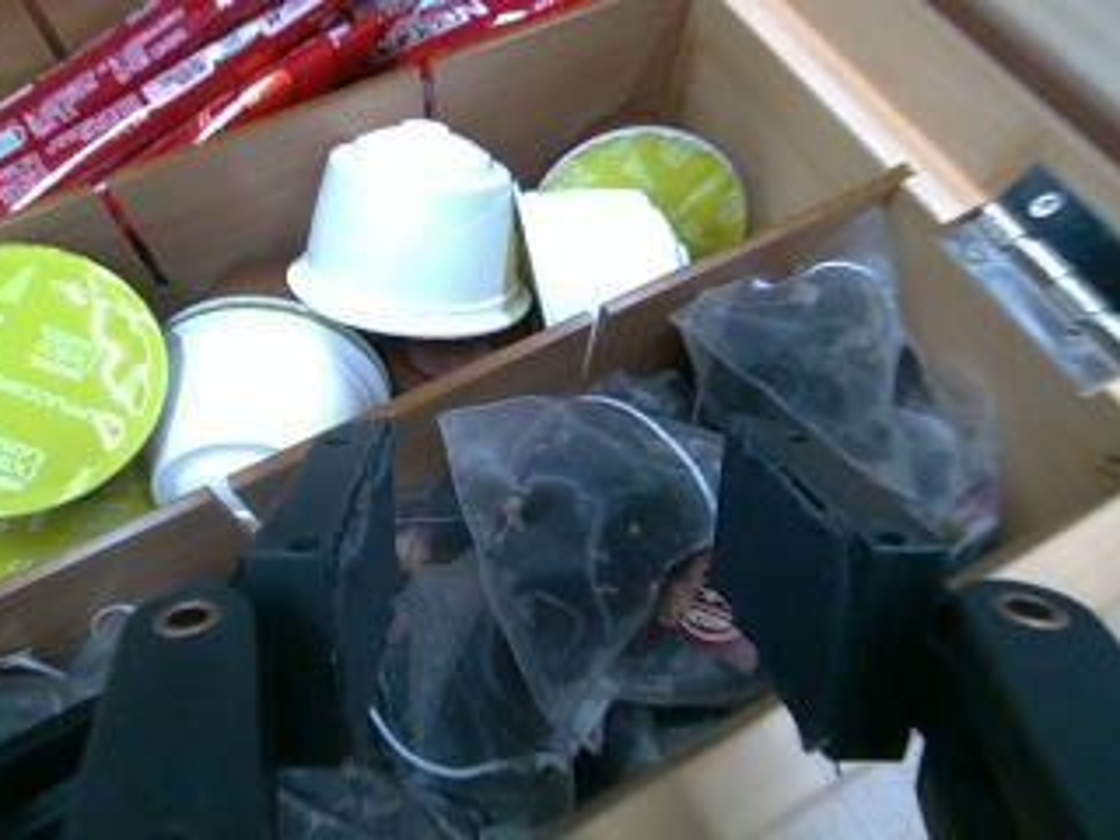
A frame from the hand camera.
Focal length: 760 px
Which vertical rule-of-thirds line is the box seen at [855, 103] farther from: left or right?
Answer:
Left
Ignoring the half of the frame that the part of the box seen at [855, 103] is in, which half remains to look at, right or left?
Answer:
Left
